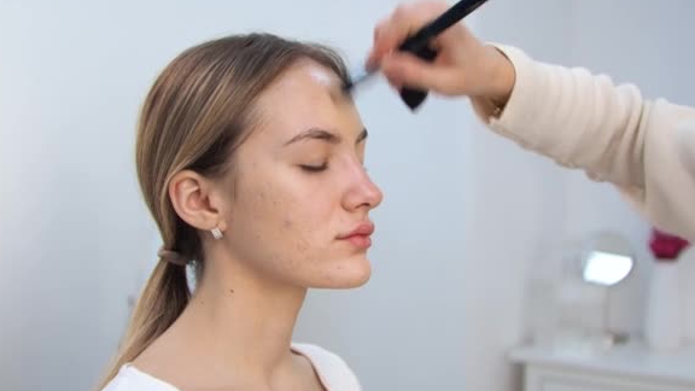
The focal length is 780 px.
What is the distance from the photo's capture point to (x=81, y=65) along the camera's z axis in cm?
202

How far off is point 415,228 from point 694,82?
888mm

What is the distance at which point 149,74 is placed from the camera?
2025mm

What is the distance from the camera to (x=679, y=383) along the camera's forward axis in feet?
5.36

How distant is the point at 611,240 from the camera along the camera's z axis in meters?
1.96

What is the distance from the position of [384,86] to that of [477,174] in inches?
11.8

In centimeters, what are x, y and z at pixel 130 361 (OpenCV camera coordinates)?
(-26, 20, 95)

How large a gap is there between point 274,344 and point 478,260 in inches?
31.5

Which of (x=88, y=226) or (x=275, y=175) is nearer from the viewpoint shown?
(x=275, y=175)

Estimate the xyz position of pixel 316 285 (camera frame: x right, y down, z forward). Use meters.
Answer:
(-0.04, 0.10, 0.90)

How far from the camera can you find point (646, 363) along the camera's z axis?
1.73m

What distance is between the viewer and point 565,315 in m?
2.01

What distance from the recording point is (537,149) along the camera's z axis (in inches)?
35.5

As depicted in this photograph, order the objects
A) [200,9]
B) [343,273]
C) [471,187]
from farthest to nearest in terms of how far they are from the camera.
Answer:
[200,9] > [471,187] > [343,273]

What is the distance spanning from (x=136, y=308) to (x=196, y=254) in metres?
0.11

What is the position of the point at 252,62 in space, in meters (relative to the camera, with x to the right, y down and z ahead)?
(-0.11, -0.16, 0.92)

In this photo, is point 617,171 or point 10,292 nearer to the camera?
point 617,171

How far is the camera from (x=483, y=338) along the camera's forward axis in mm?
1741

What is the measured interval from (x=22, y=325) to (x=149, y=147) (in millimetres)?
1292

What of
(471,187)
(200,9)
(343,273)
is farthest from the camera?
(200,9)

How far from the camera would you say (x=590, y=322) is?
6.55 ft

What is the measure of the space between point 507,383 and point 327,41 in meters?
0.92

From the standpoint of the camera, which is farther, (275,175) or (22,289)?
(22,289)
